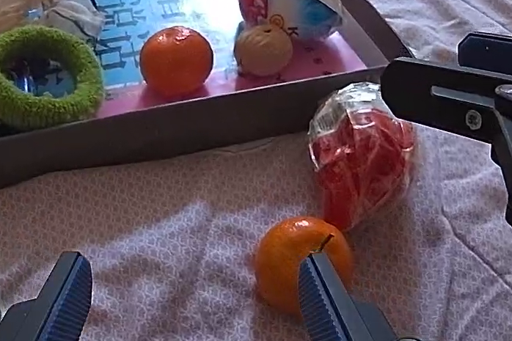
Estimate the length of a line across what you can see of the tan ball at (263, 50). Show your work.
True size ≈ 3.4 cm
Endpoints: (236, 59), (292, 41)
Apparent size = √((292 - 236)² + (59 - 41)²) = 59 px
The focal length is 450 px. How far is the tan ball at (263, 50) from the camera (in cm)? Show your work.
Distance = focal length · true size / apparent size = 450 · 3.4 / 59 = 25.9 cm
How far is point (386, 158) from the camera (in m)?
0.17
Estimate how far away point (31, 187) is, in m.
0.21
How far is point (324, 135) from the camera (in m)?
0.19
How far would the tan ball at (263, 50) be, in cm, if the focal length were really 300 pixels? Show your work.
Distance = focal length · true size / apparent size = 300 · 3.4 / 59 = 17.3 cm
